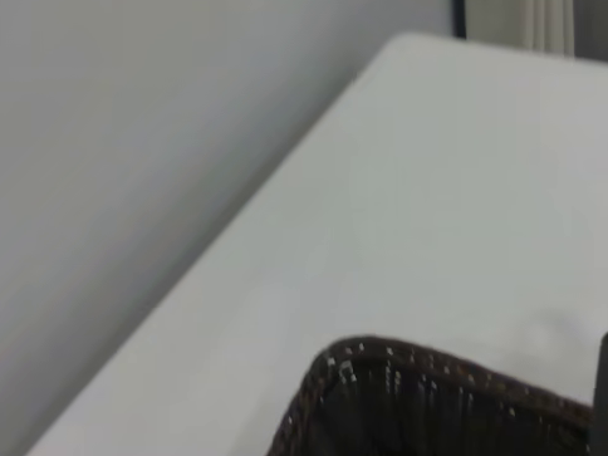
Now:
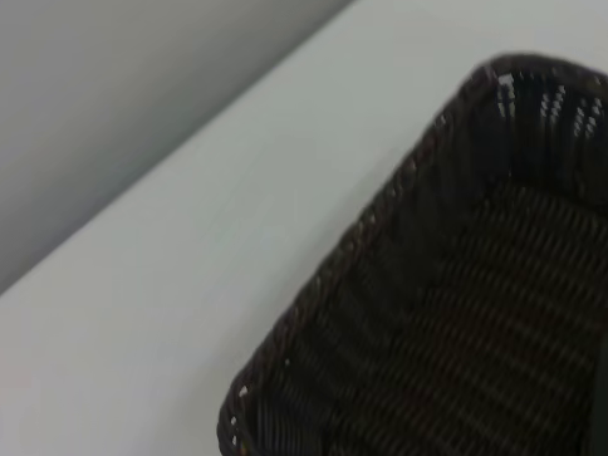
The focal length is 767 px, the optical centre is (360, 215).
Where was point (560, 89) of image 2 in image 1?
[398, 368]
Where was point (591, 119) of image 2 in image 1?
[431, 395]
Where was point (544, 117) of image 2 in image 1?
[389, 394]
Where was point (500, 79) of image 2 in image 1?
[340, 366]
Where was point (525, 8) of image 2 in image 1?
[355, 264]
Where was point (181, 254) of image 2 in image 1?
out of view
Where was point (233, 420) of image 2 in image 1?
out of view
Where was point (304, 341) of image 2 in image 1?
out of view
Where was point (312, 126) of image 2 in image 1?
[161, 422]
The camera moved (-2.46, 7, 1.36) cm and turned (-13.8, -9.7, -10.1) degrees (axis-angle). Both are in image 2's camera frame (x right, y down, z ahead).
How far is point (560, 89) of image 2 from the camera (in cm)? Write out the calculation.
Same point in image 1: (398, 368)
Lens distortion: small
Corrected for the turn = (398, 368) rotated by (13.8, 9.7, 10.1) degrees = (517, 199)
Shift in y = 199 − 89 = 110 px
Pixels from centre = 199 − 215 = -16 px
Depth = (focal length × move down − pixels from centre × move ahead) ÷ shift = (767 × 7 − (-16) × 1.36) ÷ 110 = (5369 − (-21.76)) ÷ 110 = 5390.76 ÷ 110 = 49.0 cm
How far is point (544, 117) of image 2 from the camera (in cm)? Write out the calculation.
Same point in image 1: (389, 394)
Lens distortion: small
Corrected for the turn = (389, 394) rotated by (13.8, 9.7, 10.1) degrees = (503, 222)
Shift in y = 222 − 117 = 105 px
Pixels from centre = 222 − 215 = 7 px
Depth = (focal length × move down − pixels from centre × move ahead) ÷ shift = (767 × 7 − 7 × 1.36) ÷ 105 = (5369 − 9.52) ÷ 105 = 5359.48 ÷ 105 = 51.0 cm
